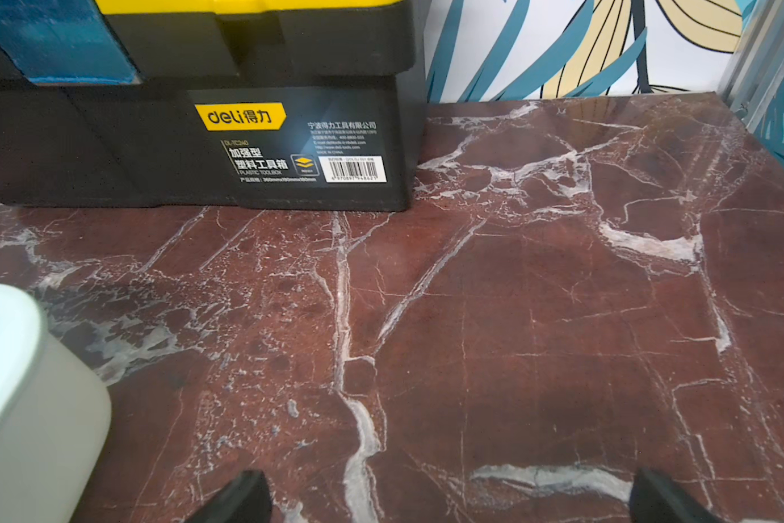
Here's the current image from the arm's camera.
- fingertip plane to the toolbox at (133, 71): 160 millimetres
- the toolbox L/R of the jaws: left
